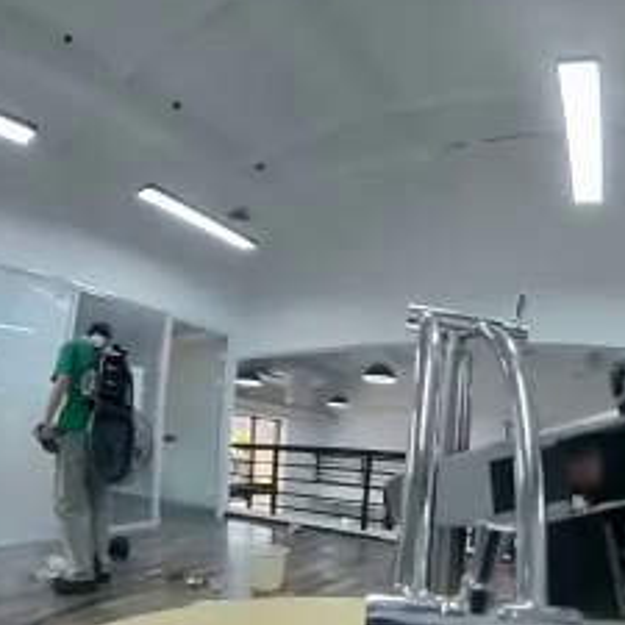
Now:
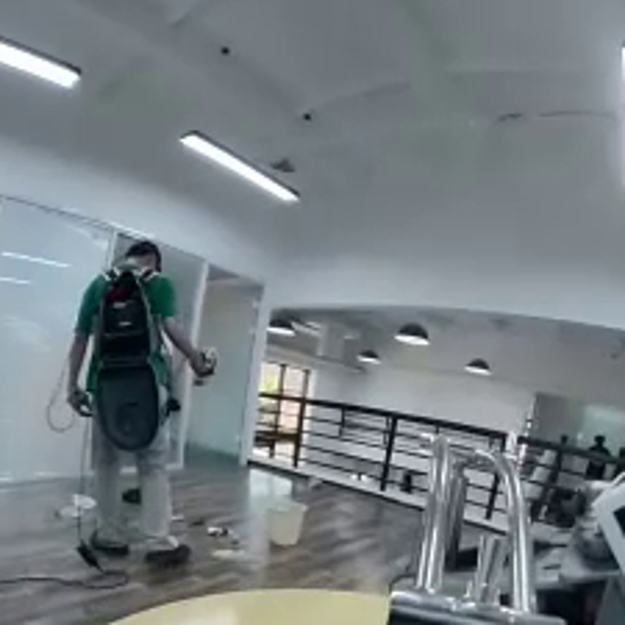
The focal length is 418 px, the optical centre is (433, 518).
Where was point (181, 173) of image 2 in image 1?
[140, 229]
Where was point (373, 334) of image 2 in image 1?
[340, 379]
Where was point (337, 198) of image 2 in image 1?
[295, 243]
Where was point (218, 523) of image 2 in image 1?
[197, 575]
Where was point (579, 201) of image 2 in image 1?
[528, 224]
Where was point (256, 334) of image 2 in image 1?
[224, 386]
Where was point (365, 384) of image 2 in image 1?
[337, 429]
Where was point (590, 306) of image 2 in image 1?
[551, 324]
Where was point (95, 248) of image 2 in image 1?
[59, 309]
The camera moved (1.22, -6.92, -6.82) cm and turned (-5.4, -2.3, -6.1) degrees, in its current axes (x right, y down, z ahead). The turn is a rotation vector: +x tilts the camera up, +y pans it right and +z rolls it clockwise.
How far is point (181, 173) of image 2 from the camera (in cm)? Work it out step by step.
Same point in image 1: (140, 229)
Lens distortion: too large to triangulate
Estimated depth: about 320.8 cm
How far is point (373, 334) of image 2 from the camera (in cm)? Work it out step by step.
Same point in image 1: (340, 379)
Lens distortion: too large to triangulate
Estimated depth: about 565.3 cm
